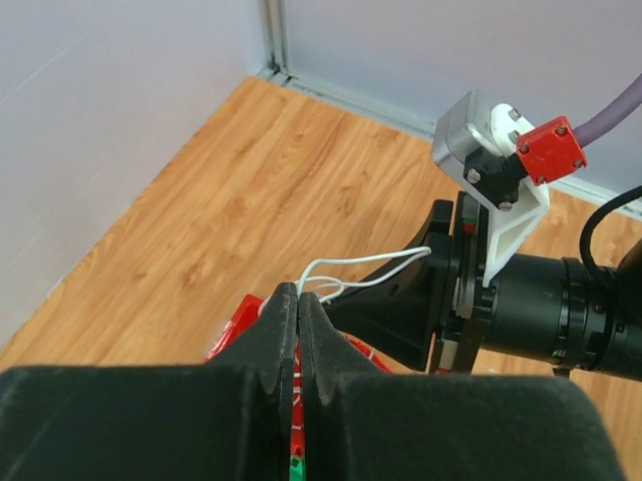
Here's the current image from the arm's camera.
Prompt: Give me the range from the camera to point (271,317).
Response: Approx. 11.1 cm.

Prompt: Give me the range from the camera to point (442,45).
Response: Approx. 63.2 cm.

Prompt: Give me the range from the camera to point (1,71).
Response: Approx. 38.6 cm.

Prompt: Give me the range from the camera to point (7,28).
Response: Approx. 37.6 cm.

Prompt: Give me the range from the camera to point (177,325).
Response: Approx. 52.8 cm.

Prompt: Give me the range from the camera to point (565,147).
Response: Approx. 16.0 cm.

